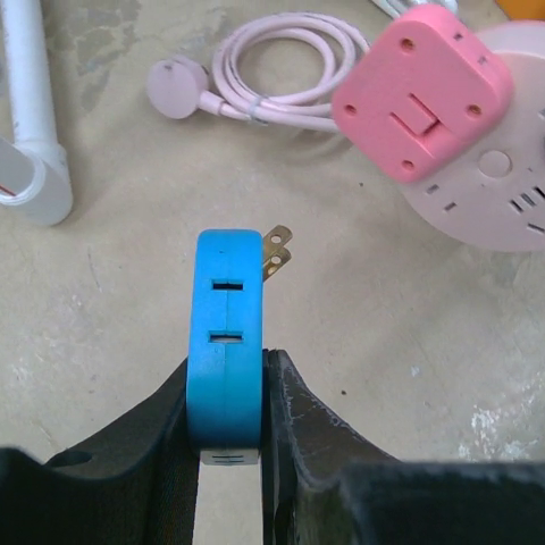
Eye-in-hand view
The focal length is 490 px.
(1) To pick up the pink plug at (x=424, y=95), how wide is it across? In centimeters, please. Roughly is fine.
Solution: Around 6 cm.
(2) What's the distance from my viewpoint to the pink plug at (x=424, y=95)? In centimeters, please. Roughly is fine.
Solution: Around 19 cm.
